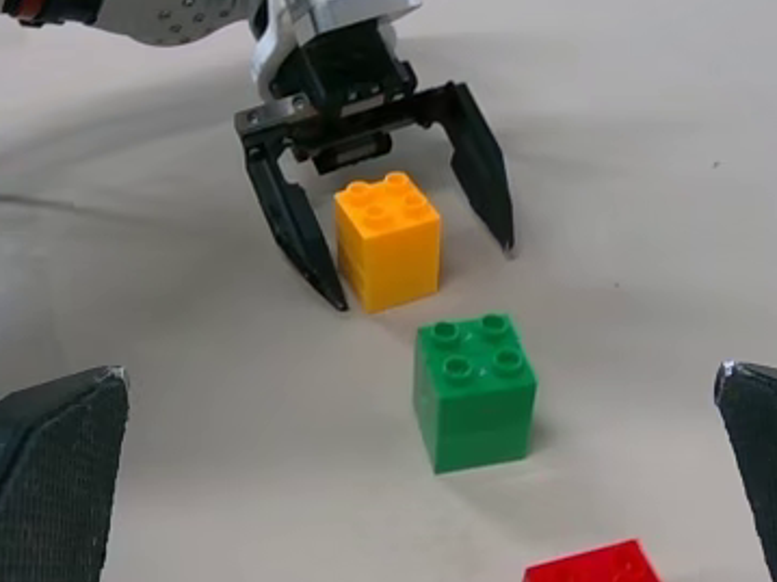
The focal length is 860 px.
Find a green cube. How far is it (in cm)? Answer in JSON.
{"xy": [475, 379], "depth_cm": 24.8}
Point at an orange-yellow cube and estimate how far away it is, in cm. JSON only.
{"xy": [388, 223], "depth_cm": 30.5}
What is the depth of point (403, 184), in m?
0.32
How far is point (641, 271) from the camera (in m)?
0.34
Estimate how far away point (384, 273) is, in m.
0.32
